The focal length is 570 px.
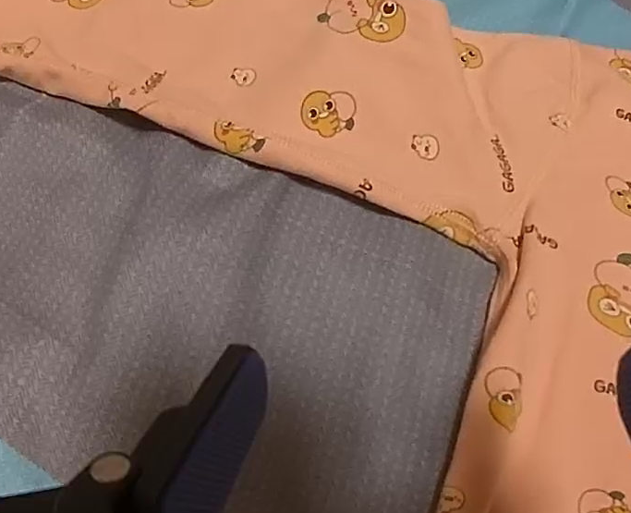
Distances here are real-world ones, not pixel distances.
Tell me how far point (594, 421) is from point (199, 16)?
10.79 inches

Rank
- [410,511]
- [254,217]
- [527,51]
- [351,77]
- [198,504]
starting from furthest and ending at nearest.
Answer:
1. [527,51]
2. [351,77]
3. [254,217]
4. [410,511]
5. [198,504]

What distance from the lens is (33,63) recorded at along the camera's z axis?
24.4 cm

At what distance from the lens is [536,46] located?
0.969 feet

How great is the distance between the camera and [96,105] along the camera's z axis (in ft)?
0.79

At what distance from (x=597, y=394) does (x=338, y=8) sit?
231 mm

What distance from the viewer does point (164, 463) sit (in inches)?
3.29

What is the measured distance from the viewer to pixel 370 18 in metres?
0.28

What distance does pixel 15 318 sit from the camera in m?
0.20

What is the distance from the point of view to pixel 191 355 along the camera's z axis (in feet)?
0.66

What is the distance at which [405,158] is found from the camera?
24.9 centimetres

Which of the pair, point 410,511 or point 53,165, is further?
point 53,165

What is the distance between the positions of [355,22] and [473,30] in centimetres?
7.7

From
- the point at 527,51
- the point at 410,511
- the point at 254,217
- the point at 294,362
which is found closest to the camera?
the point at 410,511

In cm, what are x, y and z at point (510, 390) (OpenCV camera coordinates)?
(6.9, 5.0, 19.4)

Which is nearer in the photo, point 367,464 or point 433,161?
point 367,464

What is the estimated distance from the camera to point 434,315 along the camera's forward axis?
0.728ft

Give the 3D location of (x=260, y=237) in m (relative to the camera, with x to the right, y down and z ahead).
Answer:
(-0.022, -0.008, 0.227)

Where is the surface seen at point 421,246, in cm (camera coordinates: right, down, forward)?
(4.4, -0.4, 23.5)

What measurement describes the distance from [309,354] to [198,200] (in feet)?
0.25

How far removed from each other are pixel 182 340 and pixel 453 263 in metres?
0.12

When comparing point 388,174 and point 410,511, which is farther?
point 388,174

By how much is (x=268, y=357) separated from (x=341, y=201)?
0.07 m
